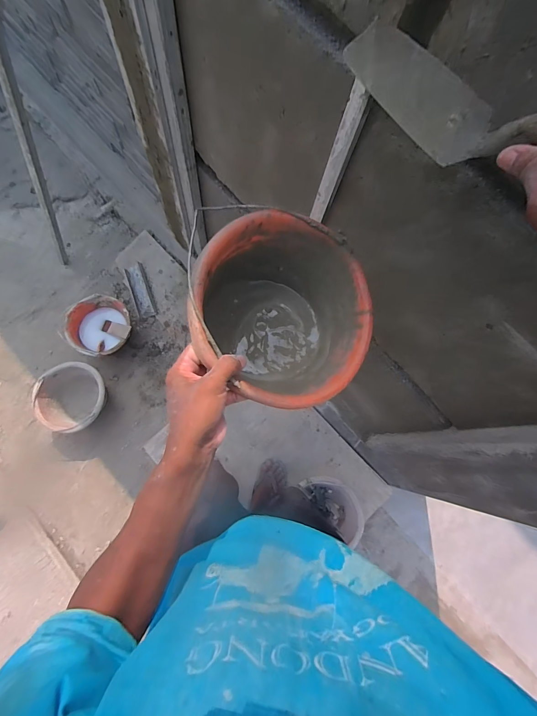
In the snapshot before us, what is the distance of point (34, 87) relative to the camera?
1.489m

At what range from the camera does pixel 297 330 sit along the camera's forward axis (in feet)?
1.732

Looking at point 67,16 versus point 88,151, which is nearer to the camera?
point 67,16

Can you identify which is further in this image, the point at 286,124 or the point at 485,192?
the point at 286,124

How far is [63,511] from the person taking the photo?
4.174ft

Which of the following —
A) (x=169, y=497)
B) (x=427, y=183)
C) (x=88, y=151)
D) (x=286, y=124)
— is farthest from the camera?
(x=88, y=151)

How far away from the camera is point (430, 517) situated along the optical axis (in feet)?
4.234

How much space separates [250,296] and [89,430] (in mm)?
1182

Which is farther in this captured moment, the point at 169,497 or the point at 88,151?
the point at 88,151

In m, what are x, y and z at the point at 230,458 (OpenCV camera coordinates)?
(-0.154, 0.412, 1.359)

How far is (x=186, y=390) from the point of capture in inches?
13.30

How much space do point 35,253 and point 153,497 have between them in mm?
1579

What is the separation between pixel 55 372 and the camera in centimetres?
127.5

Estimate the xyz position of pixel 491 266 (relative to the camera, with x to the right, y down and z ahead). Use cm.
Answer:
(29.2, -12.0, 43.7)

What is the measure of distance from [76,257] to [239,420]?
1055 millimetres

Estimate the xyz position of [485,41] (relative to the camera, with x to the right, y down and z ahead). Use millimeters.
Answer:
(194, -283, 297)

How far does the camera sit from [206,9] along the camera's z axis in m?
0.523

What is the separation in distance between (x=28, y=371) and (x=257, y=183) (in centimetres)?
126.3

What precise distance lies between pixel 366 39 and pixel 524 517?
788mm

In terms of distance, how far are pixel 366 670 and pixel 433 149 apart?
377 mm

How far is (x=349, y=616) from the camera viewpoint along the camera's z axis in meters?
0.258

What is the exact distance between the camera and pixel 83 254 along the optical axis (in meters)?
1.535

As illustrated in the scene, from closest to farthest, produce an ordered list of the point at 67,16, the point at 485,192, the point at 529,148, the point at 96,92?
1. the point at 529,148
2. the point at 485,192
3. the point at 67,16
4. the point at 96,92
